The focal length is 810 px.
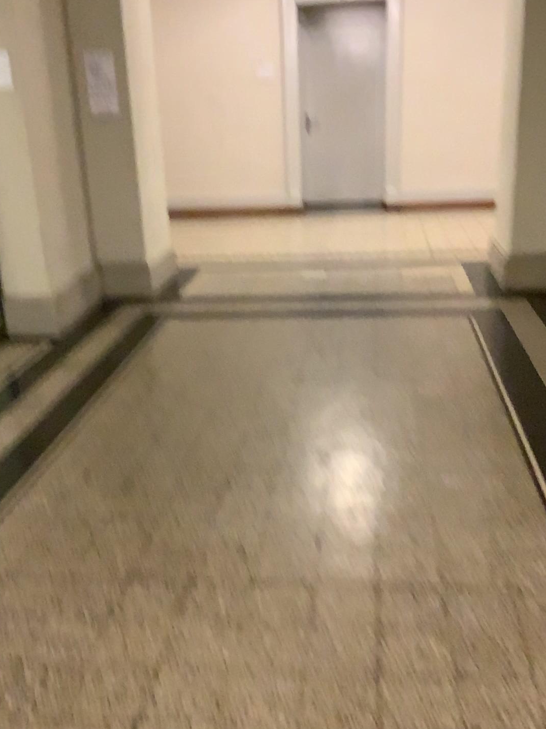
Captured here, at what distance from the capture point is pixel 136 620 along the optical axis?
252 centimetres

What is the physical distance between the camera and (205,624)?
2.48 meters

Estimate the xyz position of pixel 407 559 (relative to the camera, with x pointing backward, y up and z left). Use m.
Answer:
(-2.78, -0.67, -0.46)

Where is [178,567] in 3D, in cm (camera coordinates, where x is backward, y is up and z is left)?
(-280, -70, 32)

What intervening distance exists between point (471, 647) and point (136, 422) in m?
2.23

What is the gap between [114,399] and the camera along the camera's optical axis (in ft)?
14.5

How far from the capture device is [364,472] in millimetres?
3436

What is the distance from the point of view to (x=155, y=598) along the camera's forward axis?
2632mm

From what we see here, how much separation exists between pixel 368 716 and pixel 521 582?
0.79m

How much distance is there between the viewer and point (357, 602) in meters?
2.56

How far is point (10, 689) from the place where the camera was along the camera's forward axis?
225 centimetres

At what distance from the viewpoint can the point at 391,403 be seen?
4171 millimetres

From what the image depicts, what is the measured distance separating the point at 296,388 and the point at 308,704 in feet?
8.03

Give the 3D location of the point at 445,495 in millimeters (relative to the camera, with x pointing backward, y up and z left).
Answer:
(-3206, -515, -679)

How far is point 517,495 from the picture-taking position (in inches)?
125
